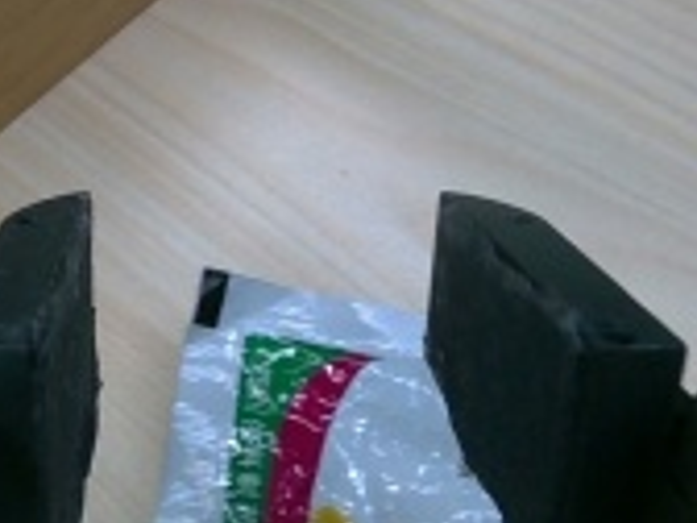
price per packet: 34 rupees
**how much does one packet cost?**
one packet costs 34 rupees.

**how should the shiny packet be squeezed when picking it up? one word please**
gently

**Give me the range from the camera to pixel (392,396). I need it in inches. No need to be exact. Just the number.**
7

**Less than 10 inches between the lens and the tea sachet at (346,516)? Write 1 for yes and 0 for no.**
1

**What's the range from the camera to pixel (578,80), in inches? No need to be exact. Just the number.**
8

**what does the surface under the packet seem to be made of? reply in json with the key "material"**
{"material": "wood"}

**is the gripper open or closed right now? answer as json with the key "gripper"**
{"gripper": "open"}

